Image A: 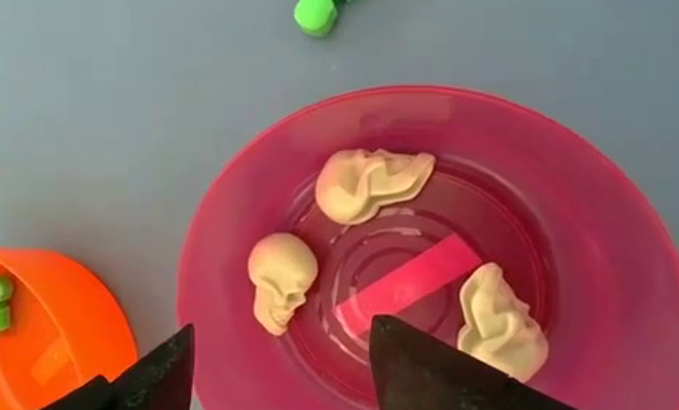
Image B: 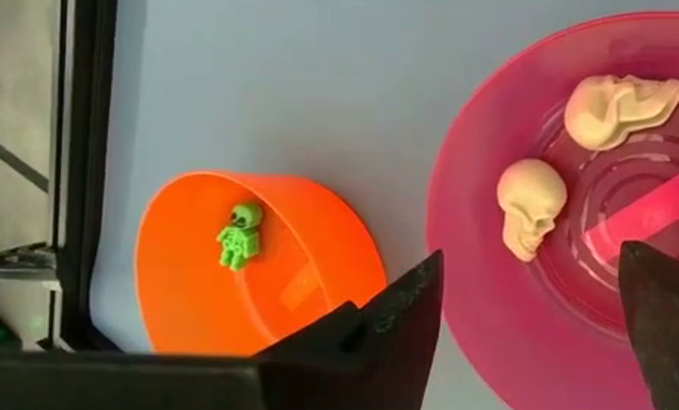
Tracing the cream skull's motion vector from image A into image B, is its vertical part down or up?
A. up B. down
A
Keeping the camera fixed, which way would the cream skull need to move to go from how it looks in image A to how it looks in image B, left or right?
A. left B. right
B
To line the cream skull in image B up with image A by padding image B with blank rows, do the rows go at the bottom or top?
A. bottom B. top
B
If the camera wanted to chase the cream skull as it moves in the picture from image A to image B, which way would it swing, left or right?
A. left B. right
B
